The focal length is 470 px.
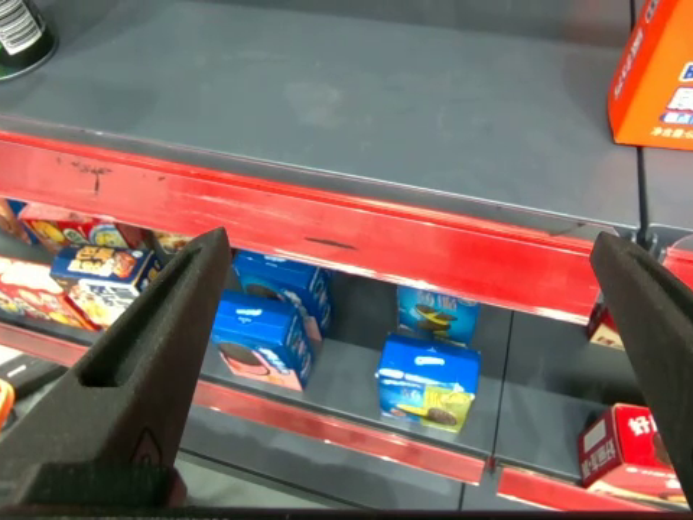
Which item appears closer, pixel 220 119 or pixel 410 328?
pixel 220 119

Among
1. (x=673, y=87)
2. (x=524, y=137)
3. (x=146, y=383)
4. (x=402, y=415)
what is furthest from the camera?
(x=402, y=415)

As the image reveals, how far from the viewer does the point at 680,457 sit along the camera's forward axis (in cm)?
8.2

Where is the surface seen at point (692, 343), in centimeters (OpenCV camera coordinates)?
(6.2, 1.5, 8.0)

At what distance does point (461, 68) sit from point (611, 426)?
399mm

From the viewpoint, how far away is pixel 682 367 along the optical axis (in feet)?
0.27

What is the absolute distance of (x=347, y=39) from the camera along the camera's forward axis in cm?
29.7

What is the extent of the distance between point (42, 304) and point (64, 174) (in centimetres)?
49.0

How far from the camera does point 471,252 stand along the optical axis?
21.8 cm

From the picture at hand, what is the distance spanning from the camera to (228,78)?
0.937 ft

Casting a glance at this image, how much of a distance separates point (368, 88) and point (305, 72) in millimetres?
42

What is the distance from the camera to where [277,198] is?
241mm

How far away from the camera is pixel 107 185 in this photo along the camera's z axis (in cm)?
27.3

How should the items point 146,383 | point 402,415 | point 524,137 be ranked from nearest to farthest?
point 146,383
point 524,137
point 402,415

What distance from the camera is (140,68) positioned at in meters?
0.30

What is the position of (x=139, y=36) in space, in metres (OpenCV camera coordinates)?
(-0.136, -0.148, 0.320)

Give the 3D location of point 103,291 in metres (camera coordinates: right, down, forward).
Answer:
(-0.299, 0.038, 0.603)

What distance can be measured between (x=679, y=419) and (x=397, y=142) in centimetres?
18.5

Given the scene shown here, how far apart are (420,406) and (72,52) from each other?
463 mm

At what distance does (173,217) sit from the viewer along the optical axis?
10.68 inches

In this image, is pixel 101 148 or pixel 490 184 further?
pixel 101 148

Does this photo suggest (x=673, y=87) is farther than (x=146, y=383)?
Yes

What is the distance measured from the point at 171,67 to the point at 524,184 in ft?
0.73
